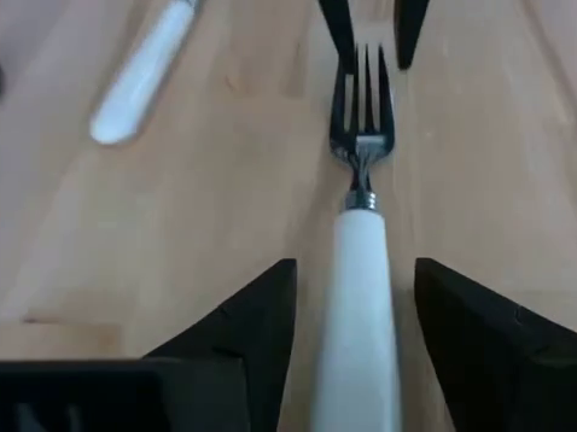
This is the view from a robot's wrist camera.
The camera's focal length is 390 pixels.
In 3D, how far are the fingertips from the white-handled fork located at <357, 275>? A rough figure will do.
roughly 14 mm
